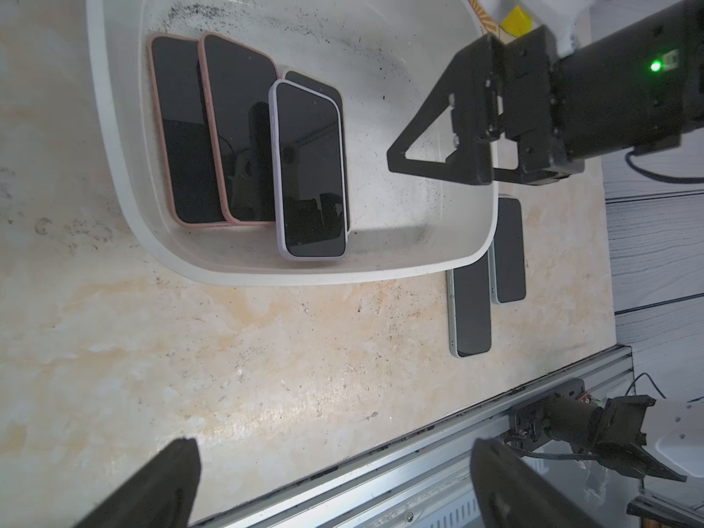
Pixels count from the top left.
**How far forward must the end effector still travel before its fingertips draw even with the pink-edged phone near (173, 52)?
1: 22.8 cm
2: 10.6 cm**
1

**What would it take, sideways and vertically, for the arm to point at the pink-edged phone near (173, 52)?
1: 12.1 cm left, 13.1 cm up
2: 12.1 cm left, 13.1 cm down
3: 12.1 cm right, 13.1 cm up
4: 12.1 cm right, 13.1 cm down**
1

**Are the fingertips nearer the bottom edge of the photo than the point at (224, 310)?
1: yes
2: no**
1

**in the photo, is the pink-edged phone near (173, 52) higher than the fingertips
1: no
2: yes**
2

